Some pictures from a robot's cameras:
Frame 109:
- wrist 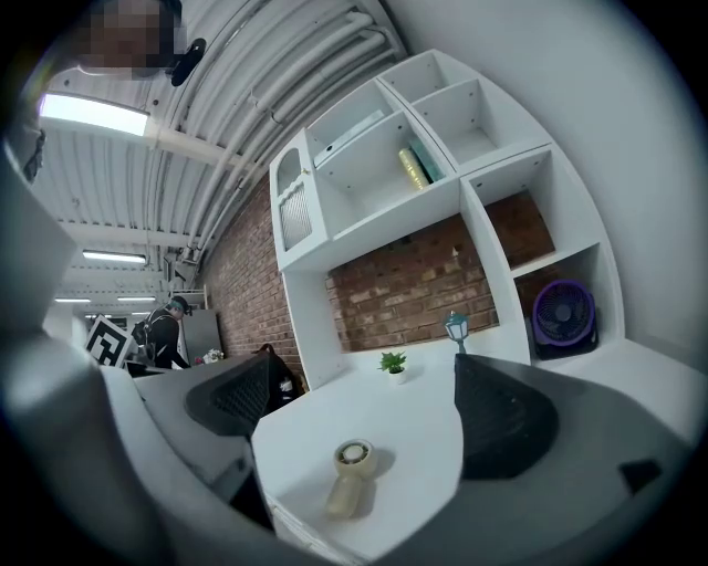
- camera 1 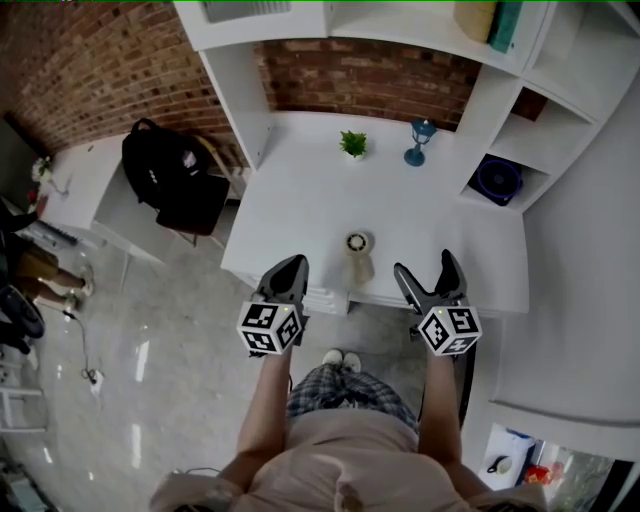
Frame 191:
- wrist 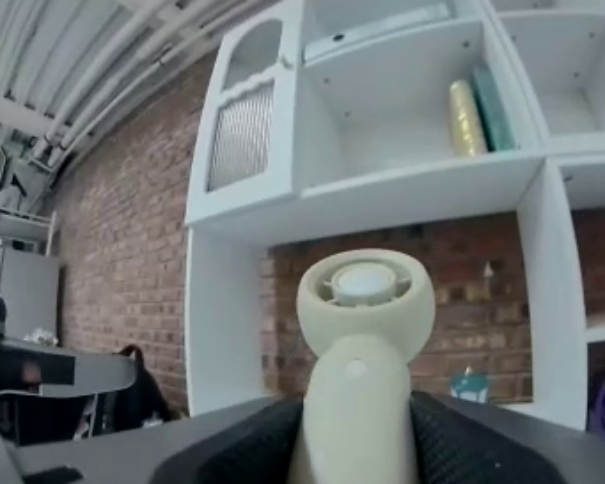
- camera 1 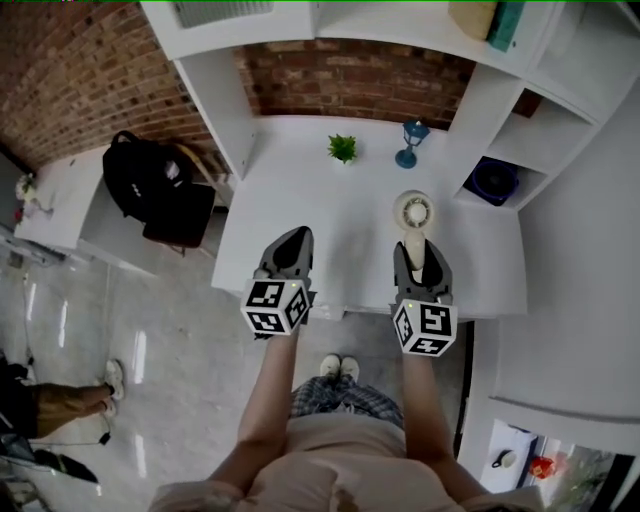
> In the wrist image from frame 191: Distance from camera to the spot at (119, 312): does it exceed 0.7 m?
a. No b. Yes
b
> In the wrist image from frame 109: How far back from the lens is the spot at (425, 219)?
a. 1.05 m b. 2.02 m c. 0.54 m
c
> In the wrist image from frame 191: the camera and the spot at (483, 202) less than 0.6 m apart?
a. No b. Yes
b
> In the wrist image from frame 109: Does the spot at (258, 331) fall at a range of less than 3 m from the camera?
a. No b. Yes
b
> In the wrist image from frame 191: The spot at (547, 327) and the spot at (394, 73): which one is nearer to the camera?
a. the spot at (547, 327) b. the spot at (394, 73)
a
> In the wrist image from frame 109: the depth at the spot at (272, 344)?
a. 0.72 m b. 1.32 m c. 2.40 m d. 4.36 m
b
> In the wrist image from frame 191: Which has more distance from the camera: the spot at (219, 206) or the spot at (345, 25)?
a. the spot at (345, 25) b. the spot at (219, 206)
a
